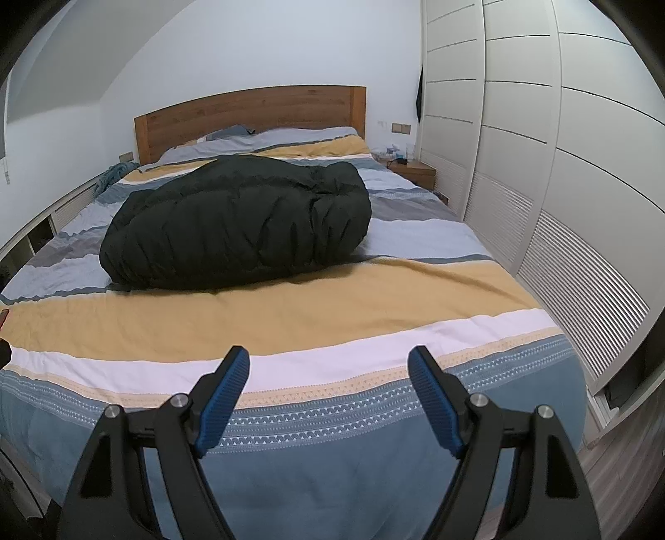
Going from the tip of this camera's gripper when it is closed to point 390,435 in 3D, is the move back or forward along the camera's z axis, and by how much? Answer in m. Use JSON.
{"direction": "forward", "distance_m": 0.091}

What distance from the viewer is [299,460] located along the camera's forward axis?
19.9 centimetres

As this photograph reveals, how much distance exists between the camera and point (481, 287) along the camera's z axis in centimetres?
41.6

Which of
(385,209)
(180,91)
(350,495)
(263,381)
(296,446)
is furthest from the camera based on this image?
(180,91)

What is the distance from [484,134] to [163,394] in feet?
5.354

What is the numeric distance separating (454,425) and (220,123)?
2.018 metres

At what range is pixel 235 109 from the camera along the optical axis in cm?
144.1

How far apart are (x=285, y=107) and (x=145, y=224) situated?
1606mm

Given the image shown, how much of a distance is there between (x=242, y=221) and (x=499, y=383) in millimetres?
433

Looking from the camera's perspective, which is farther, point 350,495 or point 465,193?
point 465,193

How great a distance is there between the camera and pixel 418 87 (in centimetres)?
149.5

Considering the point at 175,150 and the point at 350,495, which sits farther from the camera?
the point at 175,150

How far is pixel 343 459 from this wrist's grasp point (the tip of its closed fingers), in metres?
0.154

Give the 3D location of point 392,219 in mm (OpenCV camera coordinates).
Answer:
(162, -157, 634)

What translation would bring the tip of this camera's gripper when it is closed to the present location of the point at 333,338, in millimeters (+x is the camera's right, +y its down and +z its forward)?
(5, 39, 197)

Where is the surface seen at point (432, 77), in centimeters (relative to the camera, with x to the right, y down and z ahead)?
(75.9, -149.2, 132.7)

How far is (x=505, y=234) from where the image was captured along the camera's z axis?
3.508 feet

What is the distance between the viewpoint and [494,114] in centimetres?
91.8

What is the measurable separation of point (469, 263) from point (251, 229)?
431 millimetres

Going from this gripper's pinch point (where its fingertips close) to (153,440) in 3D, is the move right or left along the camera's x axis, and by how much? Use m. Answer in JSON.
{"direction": "left", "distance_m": 0.056}

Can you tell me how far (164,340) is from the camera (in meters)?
0.308

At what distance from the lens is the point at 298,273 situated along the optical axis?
0.421 metres

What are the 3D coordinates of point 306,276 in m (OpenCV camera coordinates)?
(-0.037, -0.007, 0.428)

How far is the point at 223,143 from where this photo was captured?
1407mm

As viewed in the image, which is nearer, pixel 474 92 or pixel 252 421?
pixel 252 421

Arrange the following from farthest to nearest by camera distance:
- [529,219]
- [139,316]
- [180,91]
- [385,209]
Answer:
[180,91] > [529,219] > [385,209] > [139,316]

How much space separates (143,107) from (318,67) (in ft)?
4.523
